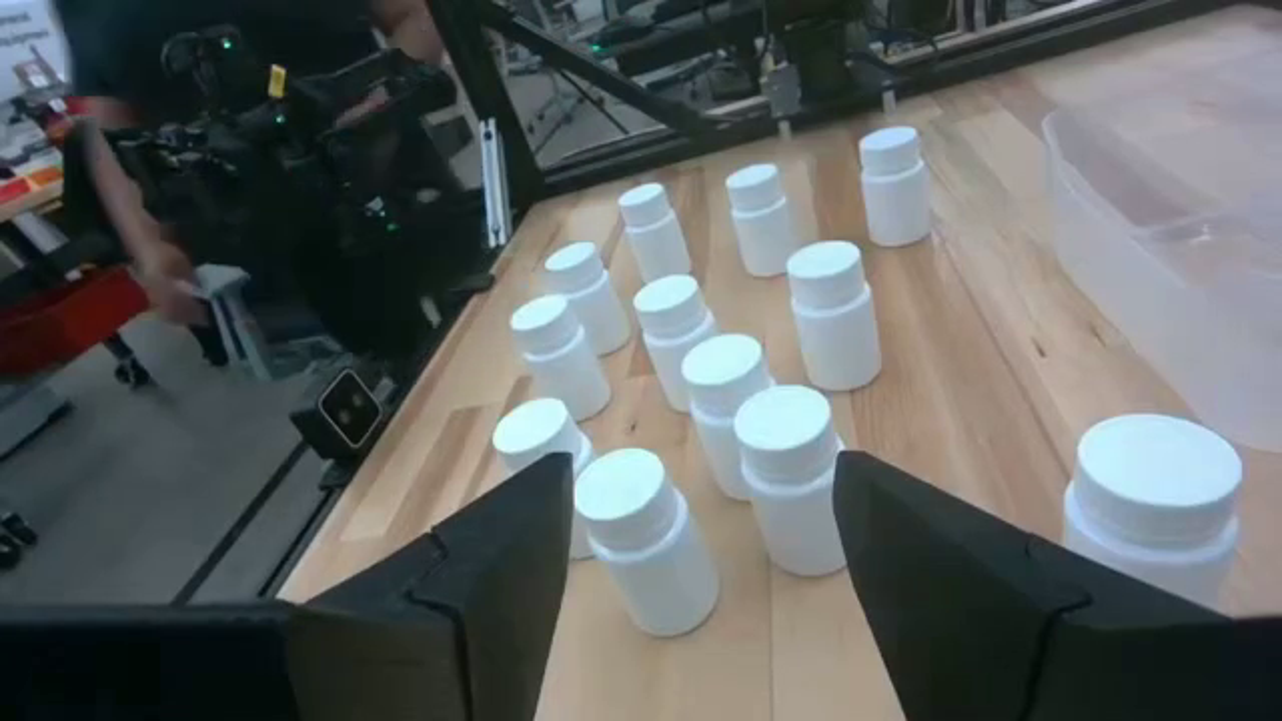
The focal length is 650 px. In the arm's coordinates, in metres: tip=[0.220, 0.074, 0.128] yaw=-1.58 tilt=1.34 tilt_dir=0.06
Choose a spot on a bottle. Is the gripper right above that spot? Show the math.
Bottle: pixel (629, 503)
Where the gripper would land: below the image
Offset right in the image: about -0.041 m
Offset up in the image: about 0.081 m
Image right, in the arm's axes = (cos(yaw), sin(yaw)) = (cos(-1.58), sin(-1.58)) = (-0.009, -1.000)
Image up, in the arm's axes = (-sin(yaw), cos(yaw)) = (1.000, -0.009)
Move = offset right * image right + offset up * image up = -0.041 * (-0.009, -1.000) + 0.081 * (1.000, -0.009) = (0.081, 0.040) m
Target = tip + move = (0.220, 0.074) + (0.081, 0.040) = (0.301, 0.114) m
Distance to move = sqrt(0.081^2 + 0.040^2) = 0.090 m
Lined up (within 0.02 m)? 0.090 >= 0.02, so no
